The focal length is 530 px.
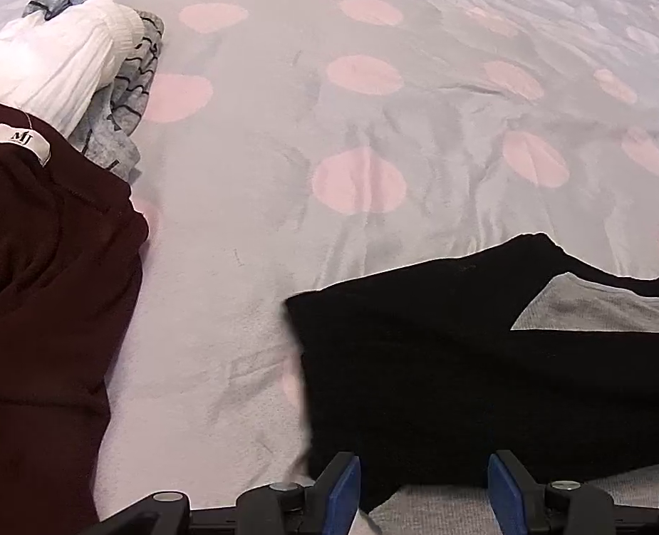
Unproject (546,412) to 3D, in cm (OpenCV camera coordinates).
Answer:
(13.1, 8.7, 29.7)

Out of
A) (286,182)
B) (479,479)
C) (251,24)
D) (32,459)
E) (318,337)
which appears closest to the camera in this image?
(32,459)

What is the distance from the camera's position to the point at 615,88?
0.598 metres

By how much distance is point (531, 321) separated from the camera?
33.7 centimetres

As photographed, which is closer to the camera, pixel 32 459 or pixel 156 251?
pixel 32 459

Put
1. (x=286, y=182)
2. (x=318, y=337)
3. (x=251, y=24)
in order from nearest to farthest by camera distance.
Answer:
(x=318, y=337) < (x=286, y=182) < (x=251, y=24)

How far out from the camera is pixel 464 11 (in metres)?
0.628

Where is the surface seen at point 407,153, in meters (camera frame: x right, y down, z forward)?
(0.061, -0.093, 0.425)

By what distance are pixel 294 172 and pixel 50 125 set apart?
0.180m

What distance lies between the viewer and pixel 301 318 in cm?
31.4

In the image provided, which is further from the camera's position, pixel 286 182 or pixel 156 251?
pixel 286 182

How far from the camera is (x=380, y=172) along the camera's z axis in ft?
1.326

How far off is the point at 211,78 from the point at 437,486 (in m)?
0.373

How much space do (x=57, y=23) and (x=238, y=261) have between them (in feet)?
0.741

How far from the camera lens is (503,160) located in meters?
0.447

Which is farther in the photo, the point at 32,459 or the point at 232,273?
the point at 232,273

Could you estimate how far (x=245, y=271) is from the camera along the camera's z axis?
332 mm

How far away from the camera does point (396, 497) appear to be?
263mm

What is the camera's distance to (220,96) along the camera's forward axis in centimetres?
43.0

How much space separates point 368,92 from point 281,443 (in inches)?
12.66

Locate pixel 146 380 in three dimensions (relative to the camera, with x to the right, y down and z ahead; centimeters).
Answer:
(-10.3, 5.9, 28.0)

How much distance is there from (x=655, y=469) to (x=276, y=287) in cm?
28.1

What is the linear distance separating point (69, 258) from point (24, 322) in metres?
0.050
